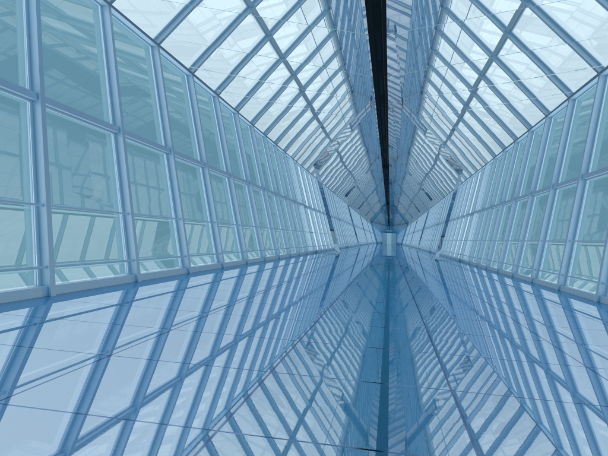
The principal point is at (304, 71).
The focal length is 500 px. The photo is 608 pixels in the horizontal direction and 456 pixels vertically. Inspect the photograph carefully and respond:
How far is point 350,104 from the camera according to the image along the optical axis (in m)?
11.6

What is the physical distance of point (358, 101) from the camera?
36.3 feet

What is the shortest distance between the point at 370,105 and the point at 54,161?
36.8 metres

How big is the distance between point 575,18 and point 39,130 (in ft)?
25.1

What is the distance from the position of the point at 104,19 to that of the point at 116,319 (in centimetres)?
574

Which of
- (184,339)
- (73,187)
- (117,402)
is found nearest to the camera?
(117,402)

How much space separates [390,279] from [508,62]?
4.98 metres

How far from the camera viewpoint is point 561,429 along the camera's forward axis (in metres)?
2.23

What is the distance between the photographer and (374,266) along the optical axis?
580 inches

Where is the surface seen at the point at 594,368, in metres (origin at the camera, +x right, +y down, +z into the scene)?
(1.98, 2.03, 3.44)

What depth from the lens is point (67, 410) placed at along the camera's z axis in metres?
2.14

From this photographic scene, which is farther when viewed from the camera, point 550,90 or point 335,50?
point 550,90

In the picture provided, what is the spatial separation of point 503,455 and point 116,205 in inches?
1430

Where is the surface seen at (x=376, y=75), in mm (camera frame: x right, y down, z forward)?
(1356, 71, 9450)

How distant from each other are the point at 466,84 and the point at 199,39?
544 centimetres

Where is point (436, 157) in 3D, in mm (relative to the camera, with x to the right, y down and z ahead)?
(5117, 3320, 19473)

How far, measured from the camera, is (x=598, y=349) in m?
4.12

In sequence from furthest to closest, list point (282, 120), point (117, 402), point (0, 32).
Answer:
point (0, 32) > point (282, 120) > point (117, 402)

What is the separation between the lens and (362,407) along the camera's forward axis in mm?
2390

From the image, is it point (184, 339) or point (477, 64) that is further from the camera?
point (477, 64)

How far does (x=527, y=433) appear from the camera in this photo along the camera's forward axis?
216cm

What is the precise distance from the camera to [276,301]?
19.5ft

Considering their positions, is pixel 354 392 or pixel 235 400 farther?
pixel 354 392
